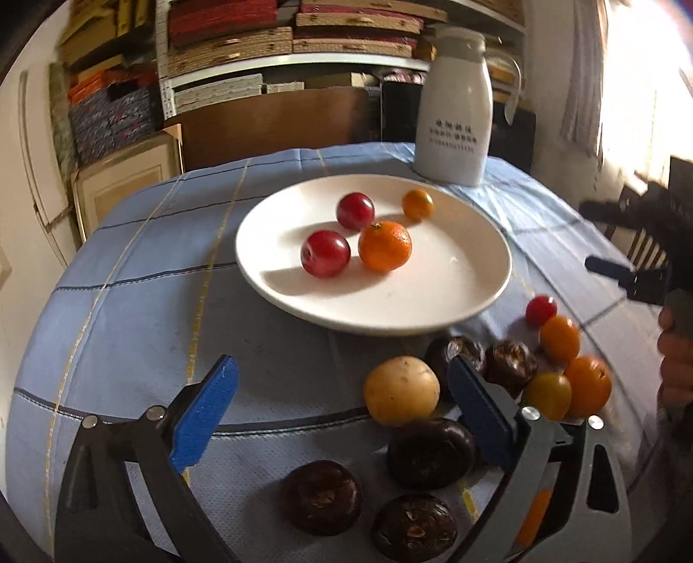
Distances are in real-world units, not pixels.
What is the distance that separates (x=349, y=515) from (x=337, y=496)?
12 mm

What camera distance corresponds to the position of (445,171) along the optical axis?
0.407 metres

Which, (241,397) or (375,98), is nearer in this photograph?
(241,397)

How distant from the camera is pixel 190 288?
0.228m

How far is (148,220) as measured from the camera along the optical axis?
0.340 m

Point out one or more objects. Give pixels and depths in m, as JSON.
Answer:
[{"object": "mandarin", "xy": [384, 245], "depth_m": 0.206}, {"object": "yellow fruit", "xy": [401, 390], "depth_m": 0.127}, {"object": "white plate", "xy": [468, 298], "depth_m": 0.199}, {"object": "small orange fruit", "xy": [417, 204], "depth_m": 0.280}, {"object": "blue checked table", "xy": [130, 312], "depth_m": 0.201}, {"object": "red tomato", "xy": [541, 309], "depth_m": 0.179}]

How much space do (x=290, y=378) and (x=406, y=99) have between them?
1.202m

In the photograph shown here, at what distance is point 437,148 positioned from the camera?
390 mm

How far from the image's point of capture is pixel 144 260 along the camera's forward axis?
0.262 m

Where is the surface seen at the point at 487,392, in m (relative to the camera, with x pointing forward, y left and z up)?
(0.076, -0.049, -0.036)

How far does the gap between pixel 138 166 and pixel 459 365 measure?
1277 millimetres

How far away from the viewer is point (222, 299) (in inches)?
8.55

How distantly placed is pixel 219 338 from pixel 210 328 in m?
0.015

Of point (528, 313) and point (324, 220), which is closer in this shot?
point (528, 313)

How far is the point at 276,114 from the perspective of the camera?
924 millimetres

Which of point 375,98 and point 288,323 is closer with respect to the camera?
point 288,323

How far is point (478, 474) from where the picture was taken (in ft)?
0.364

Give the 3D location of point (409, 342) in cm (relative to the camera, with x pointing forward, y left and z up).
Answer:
(18.5, -4.8, -4.1)
